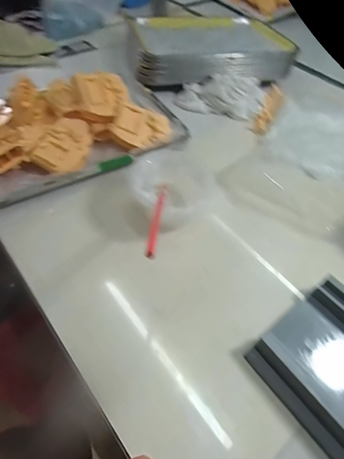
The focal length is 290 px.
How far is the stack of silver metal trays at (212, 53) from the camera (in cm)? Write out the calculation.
Opposite edges: (127, 53), (298, 47)
Real span ~ 40.4 cm
Span in the image = sqrt((298 - 127)**2 + (53 - 47)**2) = 171 px
Distance = focal length * real span / span in the image = 290 * 40.4 / 171 = 68.5 cm
